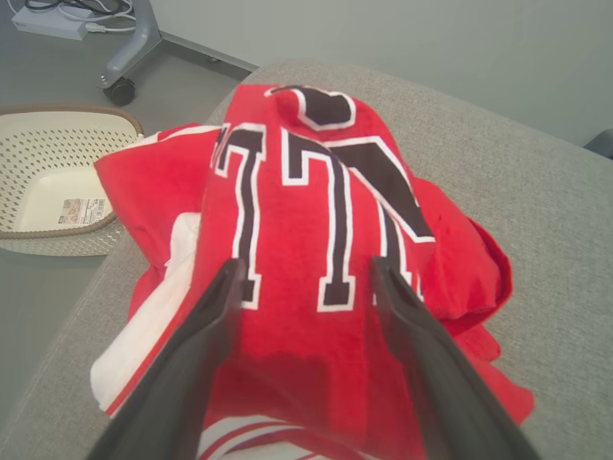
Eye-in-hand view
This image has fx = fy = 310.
Operator: Need the farther of the spot at pixel (556, 193) and the spot at pixel (504, 126) from the camera.
Robot: spot at pixel (504, 126)
Operator: Need the farther of the spot at pixel (462, 73) and the spot at pixel (284, 76) from the camera.
Robot: spot at pixel (462, 73)
Operator: Need the farther of the spot at pixel (555, 426) and the basket at pixel (66, 245) from the camera.
Robot: basket at pixel (66, 245)
Operator: Need the farther of the spot at pixel (200, 32) and the spot at pixel (593, 53) from the camera.
Robot: spot at pixel (200, 32)
